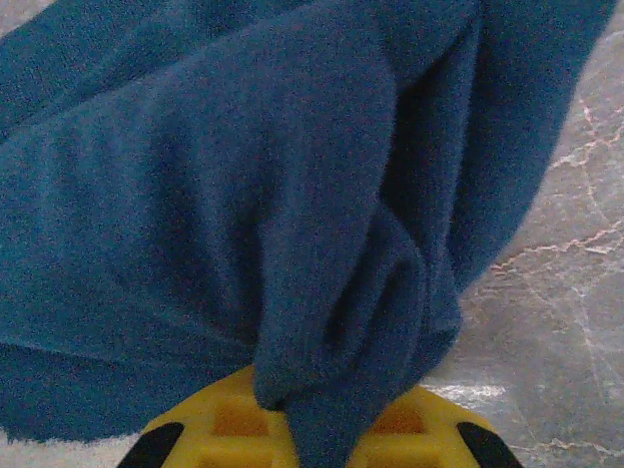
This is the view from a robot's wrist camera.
The surface at (120, 54) lies at roughly 9.2 cm from the camera.
Looking through the camera, the surface at (515, 321) is about 8.7 cm away.
The surface at (137, 70) is at a depth of 9.1 cm.
Measured from the camera, the surface at (132, 62) is 9.1 cm away.
